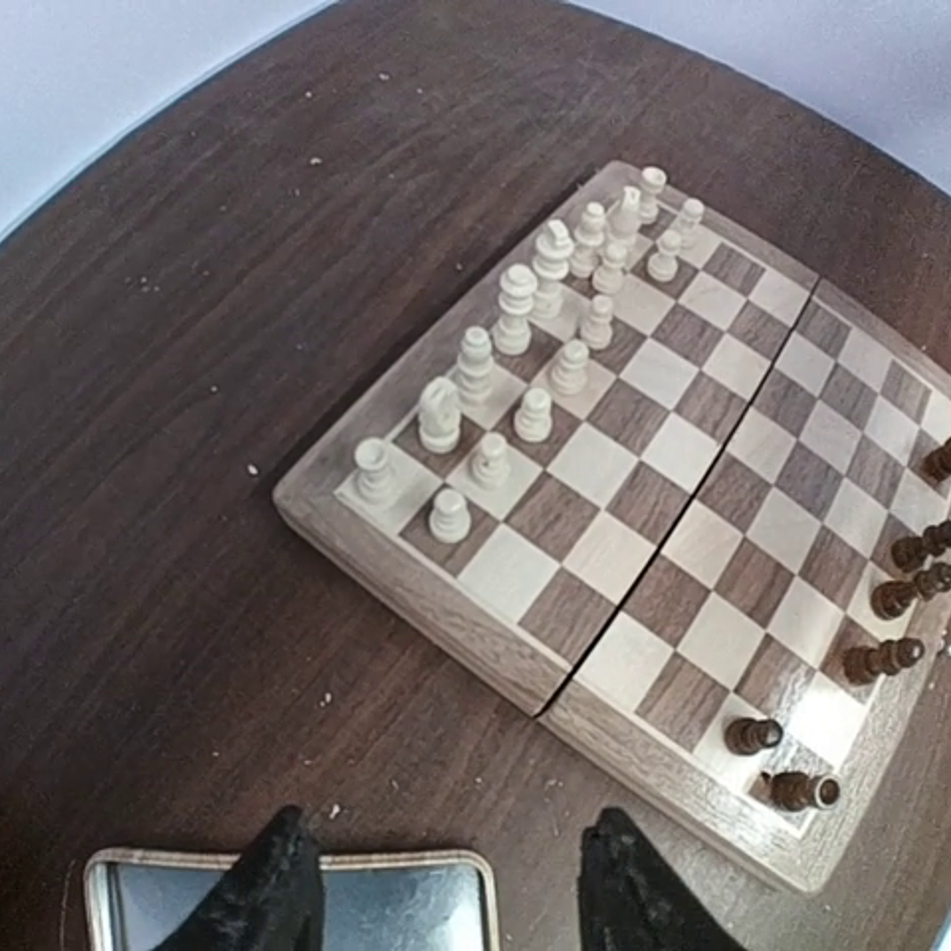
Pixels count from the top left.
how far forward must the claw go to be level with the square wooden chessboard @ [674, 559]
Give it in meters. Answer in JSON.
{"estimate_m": 0.169}
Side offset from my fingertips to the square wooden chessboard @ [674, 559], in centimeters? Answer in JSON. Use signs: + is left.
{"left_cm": -9.3}
